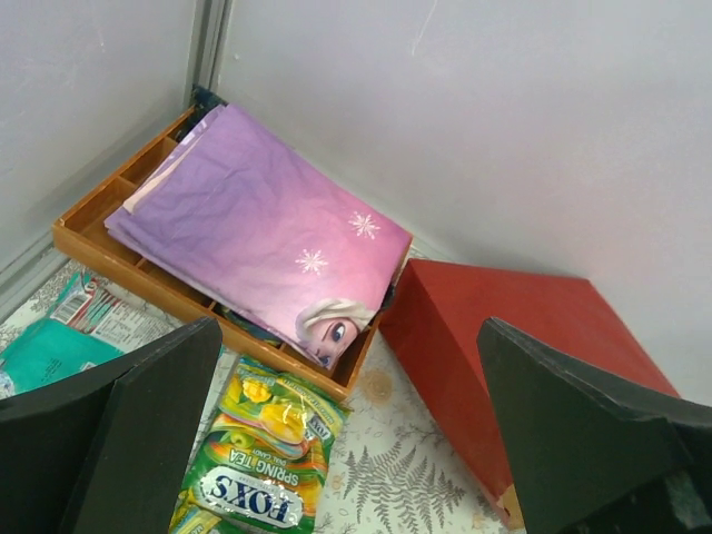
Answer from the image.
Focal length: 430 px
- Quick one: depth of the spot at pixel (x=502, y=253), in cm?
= 66
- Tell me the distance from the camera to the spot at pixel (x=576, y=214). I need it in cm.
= 57
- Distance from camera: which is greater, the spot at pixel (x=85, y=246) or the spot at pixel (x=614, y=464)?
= spot at pixel (x=85, y=246)
